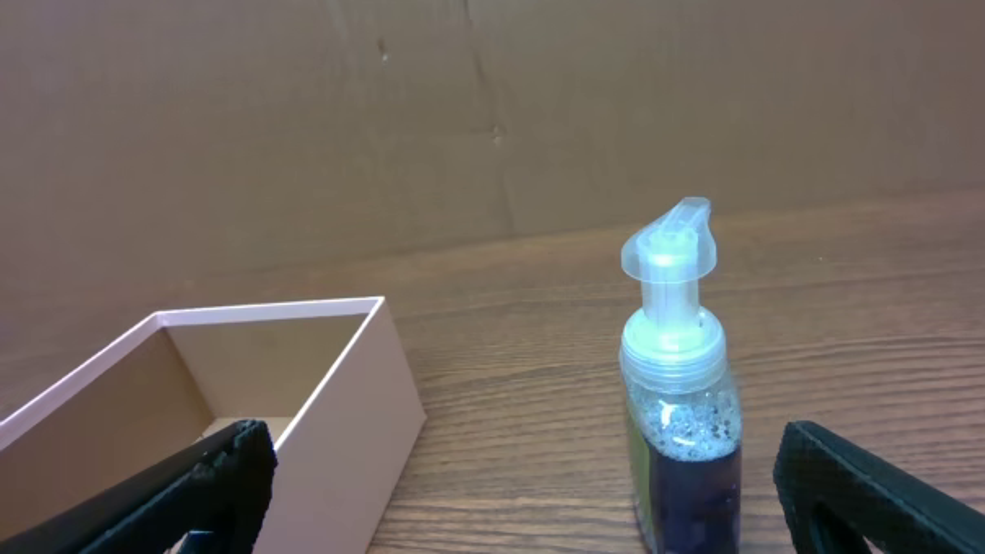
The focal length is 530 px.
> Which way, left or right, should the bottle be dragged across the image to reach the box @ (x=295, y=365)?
Left
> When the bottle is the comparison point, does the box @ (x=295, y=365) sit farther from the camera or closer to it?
Farther
